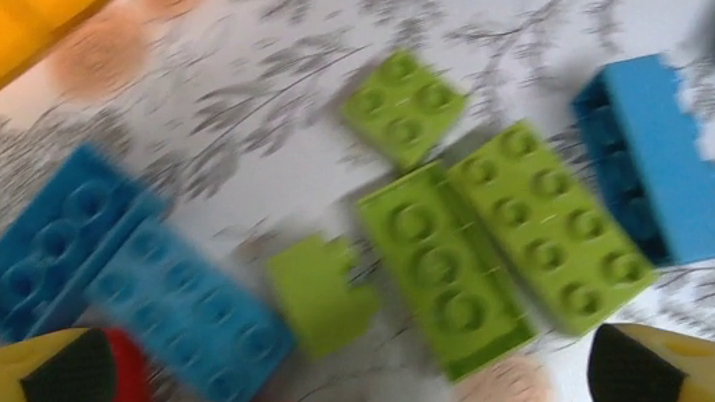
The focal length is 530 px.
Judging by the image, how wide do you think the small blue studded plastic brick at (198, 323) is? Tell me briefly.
Maybe 0.032 m.
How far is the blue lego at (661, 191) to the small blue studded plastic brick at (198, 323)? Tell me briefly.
Roughly 0.144 m in a straight line.
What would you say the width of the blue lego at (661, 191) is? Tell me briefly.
Around 0.032 m, I'd say.
